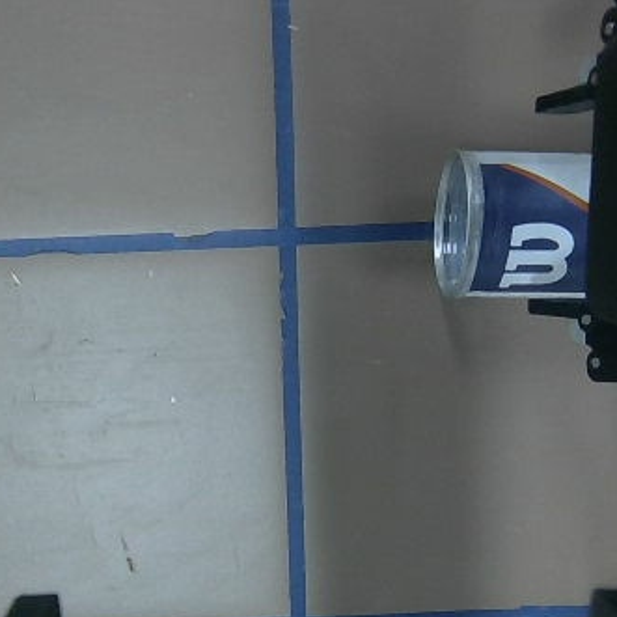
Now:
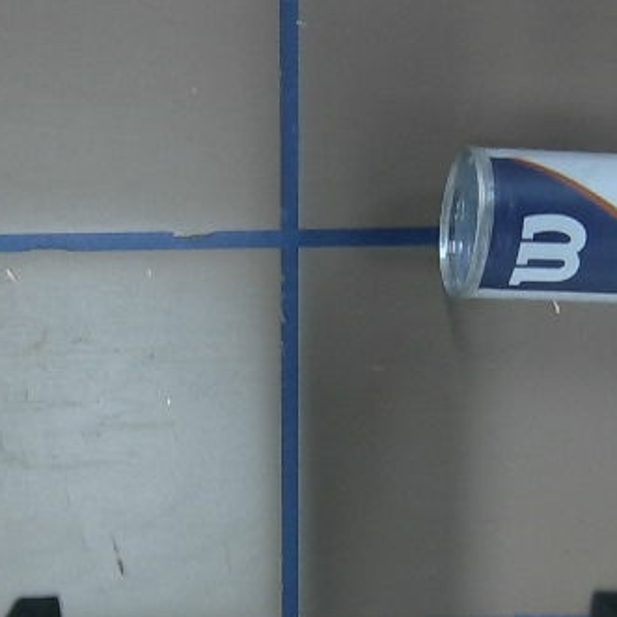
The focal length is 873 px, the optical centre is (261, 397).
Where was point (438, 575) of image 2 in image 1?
[444, 566]
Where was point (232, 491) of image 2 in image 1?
[237, 487]
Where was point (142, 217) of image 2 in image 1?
[143, 219]
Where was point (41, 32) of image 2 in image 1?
[42, 43]
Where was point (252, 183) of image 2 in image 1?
[249, 184]
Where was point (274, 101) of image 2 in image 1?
[269, 103]
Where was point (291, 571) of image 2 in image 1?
[298, 565]
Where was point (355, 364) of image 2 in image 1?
[355, 359]
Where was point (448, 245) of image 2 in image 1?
[442, 245]
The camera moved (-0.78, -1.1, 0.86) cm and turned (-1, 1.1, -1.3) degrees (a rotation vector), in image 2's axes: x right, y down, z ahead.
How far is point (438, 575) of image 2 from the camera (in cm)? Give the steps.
Same point in image 1: (444, 566)
Lens distortion: small
With the camera's turn undone = (444, 566) rotated by (1, -1.1, 1.3) degrees = (422, 554)
Disparity in y = 554 − 575 = -21 px
Pixels from centre = 554 − 397 = 157 px
Depth = (focal length × move down − pixels from centre × move ahead) / disparity = (873 × (-1.1) − 157 × 0.86) / (-21) = (-960.3 − 135.02) / (-21) = -1095.32 / (-21) = 52.2 cm
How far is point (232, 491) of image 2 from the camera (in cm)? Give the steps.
Same point in image 1: (237, 487)
Lens distortion: small
With the camera's turn undone = (237, 487) rotated by (1, -1.1, 1.3) degrees = (218, 471)
Disparity in y = 471 − 491 = -20 px
Pixels from centre = 471 − 397 = 74 px
Depth = (focal length × move down − pixels from centre × move ahead) / disparity = (873 × (-1.1) − 74 × 0.86) / (-20) = (-960.3 − 63.64) / (-20) = -1023.94 / (-20) = 51.2 cm
